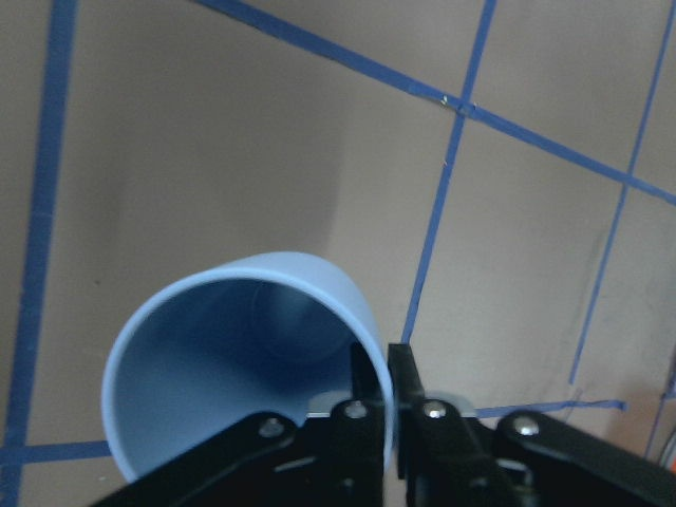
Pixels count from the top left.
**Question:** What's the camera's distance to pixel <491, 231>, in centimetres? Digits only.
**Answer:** 39.2

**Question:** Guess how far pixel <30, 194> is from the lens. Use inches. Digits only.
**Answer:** 8.7

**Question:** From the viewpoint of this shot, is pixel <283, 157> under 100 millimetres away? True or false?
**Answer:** False

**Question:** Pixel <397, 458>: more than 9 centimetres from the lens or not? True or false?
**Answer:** True

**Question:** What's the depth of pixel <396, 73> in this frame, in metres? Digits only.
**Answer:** 0.308

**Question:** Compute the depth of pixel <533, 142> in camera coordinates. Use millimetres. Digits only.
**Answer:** 393

